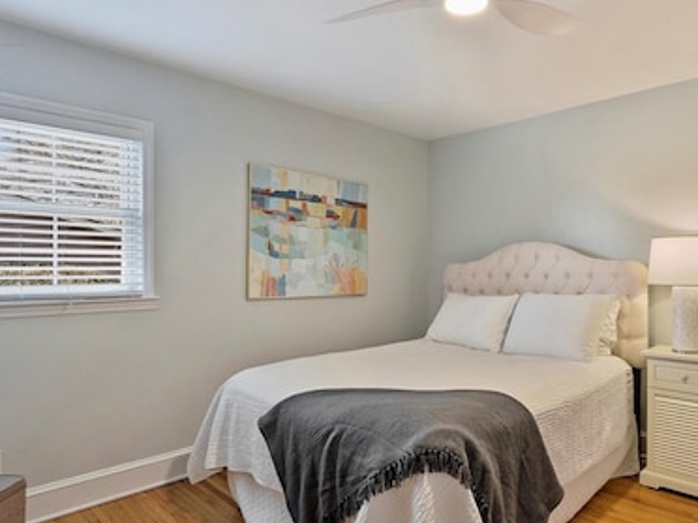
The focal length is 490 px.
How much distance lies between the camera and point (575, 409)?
2183mm

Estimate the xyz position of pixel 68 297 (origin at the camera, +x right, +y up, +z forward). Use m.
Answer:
(-1.43, -0.19, 2.76)

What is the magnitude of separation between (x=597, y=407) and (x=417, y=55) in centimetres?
215

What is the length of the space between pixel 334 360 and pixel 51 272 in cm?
154

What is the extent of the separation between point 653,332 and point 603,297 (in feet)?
1.46

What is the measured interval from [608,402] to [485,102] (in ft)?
7.15

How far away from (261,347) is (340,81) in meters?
1.84

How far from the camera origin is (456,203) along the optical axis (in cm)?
428

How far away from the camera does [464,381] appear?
2343mm

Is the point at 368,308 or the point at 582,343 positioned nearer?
the point at 582,343

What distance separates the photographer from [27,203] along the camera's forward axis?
2.68 metres

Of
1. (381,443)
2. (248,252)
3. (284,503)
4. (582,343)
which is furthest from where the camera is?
(248,252)

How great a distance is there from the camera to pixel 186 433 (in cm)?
309

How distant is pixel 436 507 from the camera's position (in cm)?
152

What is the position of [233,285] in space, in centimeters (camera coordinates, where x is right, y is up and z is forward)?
(-72, -16, 331)

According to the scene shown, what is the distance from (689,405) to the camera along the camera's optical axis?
2450mm

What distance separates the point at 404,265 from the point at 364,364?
1.68 meters

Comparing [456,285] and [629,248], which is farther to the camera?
[456,285]

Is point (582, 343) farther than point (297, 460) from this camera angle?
Yes

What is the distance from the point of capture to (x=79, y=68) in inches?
111

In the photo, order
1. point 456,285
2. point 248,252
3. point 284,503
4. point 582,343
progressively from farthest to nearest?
point 456,285, point 248,252, point 582,343, point 284,503

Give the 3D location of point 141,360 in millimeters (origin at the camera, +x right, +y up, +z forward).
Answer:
(-1153, -573, 2954)

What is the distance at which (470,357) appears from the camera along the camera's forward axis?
2.99 metres
